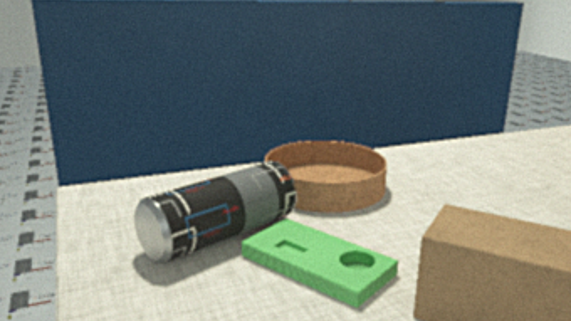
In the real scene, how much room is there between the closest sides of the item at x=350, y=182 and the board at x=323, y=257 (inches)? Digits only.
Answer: 1.8
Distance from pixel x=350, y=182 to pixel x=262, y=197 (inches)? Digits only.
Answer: 3.7
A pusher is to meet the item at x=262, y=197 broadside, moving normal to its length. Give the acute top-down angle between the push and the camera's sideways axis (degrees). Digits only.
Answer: 48
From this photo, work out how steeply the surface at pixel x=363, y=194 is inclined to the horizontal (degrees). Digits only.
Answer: 90
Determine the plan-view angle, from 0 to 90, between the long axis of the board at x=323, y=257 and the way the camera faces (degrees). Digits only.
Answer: 50
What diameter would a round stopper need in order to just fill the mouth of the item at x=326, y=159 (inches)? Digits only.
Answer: 4.9
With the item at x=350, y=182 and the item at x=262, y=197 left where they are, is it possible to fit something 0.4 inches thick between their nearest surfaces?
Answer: yes
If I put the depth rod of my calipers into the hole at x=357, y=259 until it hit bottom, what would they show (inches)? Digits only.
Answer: 0.4
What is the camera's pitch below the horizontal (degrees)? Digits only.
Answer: 20
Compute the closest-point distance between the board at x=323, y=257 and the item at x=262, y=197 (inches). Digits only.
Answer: 0.3
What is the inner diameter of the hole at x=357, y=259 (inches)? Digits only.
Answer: 1.1
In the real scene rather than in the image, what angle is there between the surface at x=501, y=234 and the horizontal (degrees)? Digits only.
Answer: 0
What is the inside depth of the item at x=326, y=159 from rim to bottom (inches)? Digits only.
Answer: 1.1
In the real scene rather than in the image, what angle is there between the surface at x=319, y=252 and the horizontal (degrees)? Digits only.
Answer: 0
